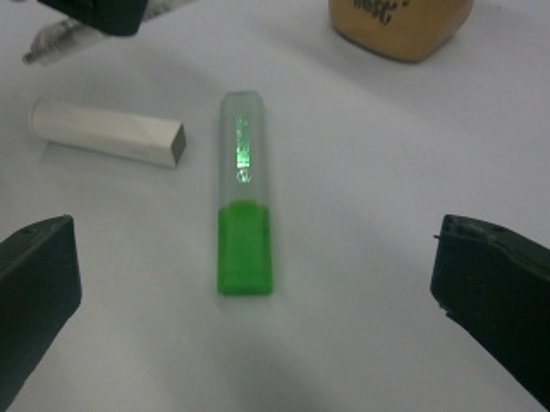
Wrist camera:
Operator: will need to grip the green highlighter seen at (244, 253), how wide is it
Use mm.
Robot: 22
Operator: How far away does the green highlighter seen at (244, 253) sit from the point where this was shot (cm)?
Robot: 16.3
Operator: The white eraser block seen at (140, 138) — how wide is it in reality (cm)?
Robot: 2.3
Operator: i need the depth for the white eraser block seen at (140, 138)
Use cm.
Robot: 19.8
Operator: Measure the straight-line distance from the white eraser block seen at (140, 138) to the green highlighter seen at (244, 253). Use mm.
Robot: 85
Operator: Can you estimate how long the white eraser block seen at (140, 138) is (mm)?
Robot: 90
